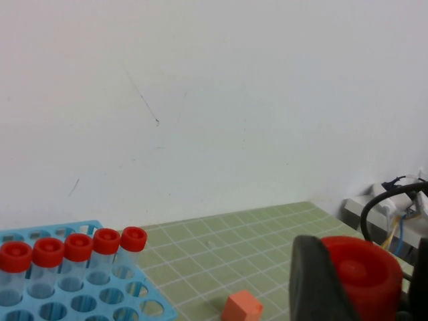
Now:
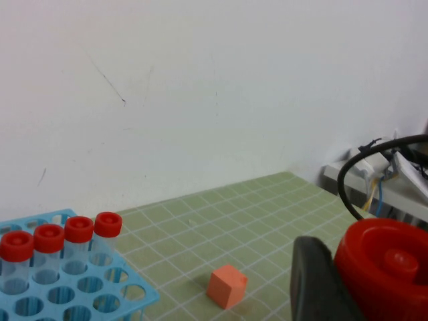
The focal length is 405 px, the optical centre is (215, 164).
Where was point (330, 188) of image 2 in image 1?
[350, 223]
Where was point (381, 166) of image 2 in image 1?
[404, 204]
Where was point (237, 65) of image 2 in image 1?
[268, 95]
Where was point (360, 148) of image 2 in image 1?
[383, 185]
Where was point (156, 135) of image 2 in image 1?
[184, 156]
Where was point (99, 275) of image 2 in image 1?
[121, 287]
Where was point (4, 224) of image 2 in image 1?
[34, 229]
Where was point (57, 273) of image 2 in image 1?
[81, 282]
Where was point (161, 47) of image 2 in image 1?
[197, 73]
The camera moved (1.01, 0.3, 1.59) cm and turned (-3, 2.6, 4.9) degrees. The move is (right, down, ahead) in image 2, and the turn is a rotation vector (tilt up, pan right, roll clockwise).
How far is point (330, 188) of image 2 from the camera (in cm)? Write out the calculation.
Match in image 1: (350, 223)
Lens distortion: small
With the camera's turn undone = (350, 223) rotated by (3, -2.6, -4.9) degrees = (333, 190)
Shift in x = 333 - 330 = 3 px, too small to triangulate
Depth ≈ 118.9 cm
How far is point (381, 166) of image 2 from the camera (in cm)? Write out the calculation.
Match in image 1: (404, 204)
Lens distortion: small
With the camera's turn undone = (404, 204) rotated by (3, -2.6, -4.9) degrees = (383, 167)
Shift in x = 383 - 381 = 2 px, too small to triangulate
Depth ≈ 109.3 cm
